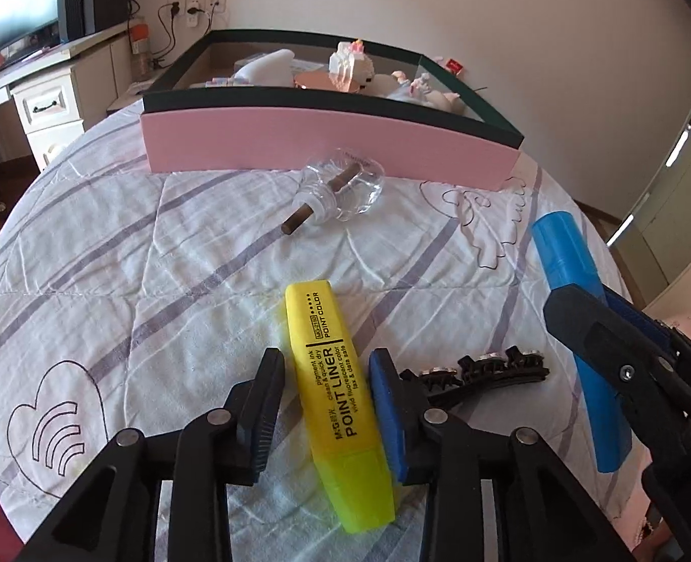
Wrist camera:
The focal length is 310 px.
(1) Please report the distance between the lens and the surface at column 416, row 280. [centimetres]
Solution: 16.1 centimetres.
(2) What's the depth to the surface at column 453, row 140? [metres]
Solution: 0.199 metres.
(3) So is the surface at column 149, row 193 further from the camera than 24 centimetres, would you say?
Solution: No.
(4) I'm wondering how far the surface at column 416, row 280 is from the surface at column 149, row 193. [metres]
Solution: 0.164 metres.
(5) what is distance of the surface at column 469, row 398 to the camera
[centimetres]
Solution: 12.6 centimetres.
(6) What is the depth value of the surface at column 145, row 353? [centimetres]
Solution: 10.5 centimetres.
